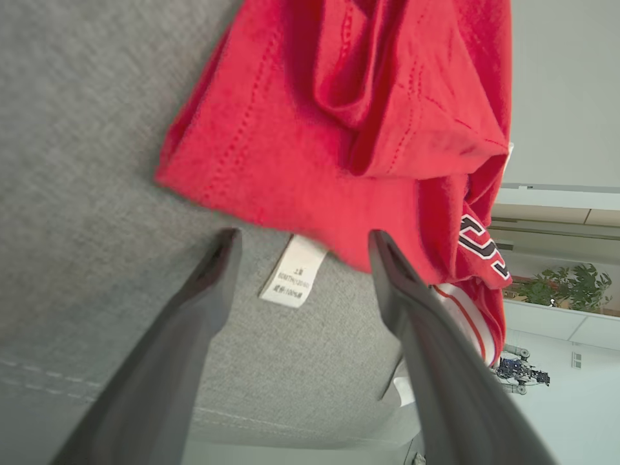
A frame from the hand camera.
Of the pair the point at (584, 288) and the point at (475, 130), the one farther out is the point at (584, 288).
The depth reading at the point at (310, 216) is 11.3 cm.
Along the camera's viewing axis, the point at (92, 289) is 7.6 cm out.
